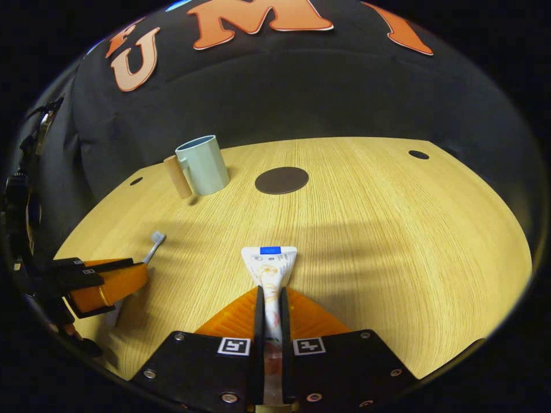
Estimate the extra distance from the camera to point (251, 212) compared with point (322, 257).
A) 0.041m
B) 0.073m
B) 0.073m
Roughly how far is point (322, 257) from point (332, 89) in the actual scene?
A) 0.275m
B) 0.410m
B) 0.410m
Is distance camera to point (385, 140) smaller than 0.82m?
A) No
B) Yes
B) Yes
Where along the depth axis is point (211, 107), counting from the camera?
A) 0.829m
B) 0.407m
B) 0.407m
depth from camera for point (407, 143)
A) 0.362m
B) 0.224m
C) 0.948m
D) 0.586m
A) 0.362m
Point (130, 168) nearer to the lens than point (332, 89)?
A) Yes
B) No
B) No
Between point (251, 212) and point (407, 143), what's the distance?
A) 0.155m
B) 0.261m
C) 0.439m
C) 0.439m
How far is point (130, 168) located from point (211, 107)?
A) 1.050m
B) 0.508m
B) 0.508m
